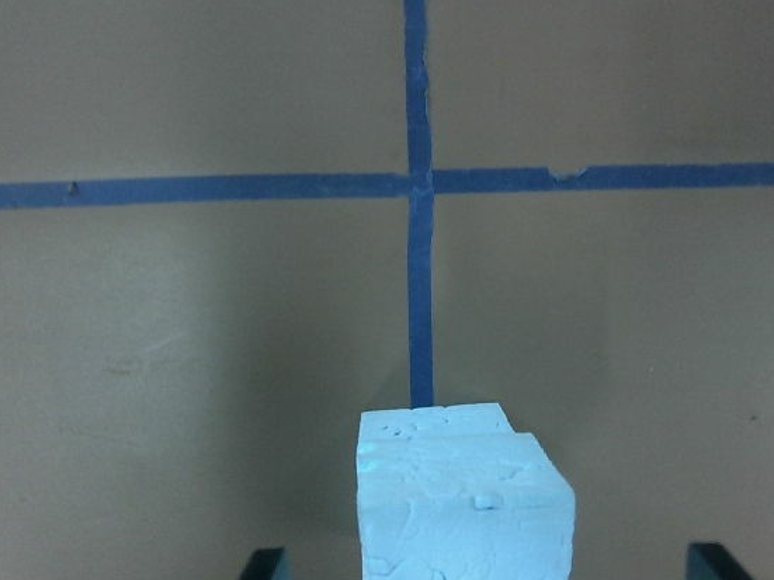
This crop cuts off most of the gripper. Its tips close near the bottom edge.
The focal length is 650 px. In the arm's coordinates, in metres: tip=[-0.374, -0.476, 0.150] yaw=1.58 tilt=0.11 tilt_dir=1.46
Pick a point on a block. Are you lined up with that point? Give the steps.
Block: at (464, 503)
Spot straight below the gripper: (449, 475)
Offset right in the image ≈ 0.003 m
Offset up in the image ≈ -0.006 m
Image right, in the arm's axes = (cos(yaw), sin(yaw)) = (cos(1.58), sin(1.58)) = (-0.009, 1.000)
Image up, in the arm's axes = (-sin(yaw), cos(yaw)) = (-1.000, -0.009)
Move = offset right × image right + offset up × image up = 0.003 × (-0.009, 1.000) + (-0.006) × (-1.000, -0.009) = (0.006, 0.003) m
Target = tip + move = (-0.374, -0.476) + (0.006, 0.003) = (-0.368, -0.473) m
Length of the move = √(0.006² + 0.003²) = 0.007 m
Lined up (within 0.02 m)? 0.007 < 0.02, so yes
